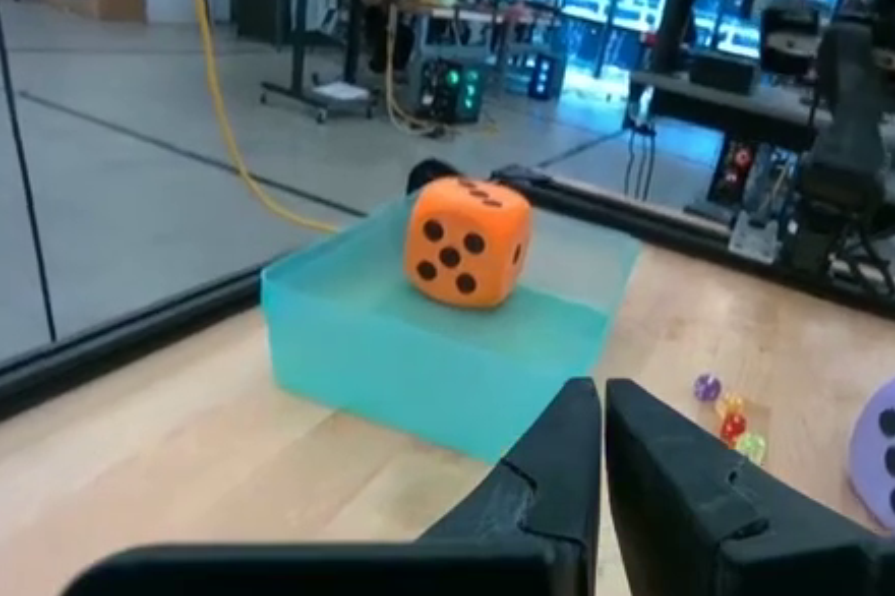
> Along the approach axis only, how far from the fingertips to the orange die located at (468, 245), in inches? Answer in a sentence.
The fingertips would draw even with the orange die located at (468, 245) after a forward move of 14.5 inches.
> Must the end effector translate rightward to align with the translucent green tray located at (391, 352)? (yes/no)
no
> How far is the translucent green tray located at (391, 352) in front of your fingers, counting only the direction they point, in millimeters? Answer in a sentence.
The remaining forward travel before the fingers are even with the translucent green tray located at (391, 352) is 214 millimeters.
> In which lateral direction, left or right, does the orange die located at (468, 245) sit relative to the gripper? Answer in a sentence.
From the hand's current position, the orange die located at (468, 245) is to the left.
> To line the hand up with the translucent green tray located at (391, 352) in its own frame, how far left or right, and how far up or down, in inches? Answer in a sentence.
It's 3.4 inches to the left and 3.7 inches down in the gripper's frame.
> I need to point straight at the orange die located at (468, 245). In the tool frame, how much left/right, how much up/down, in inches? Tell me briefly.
Go 2.5 inches to the left and 3.2 inches down.
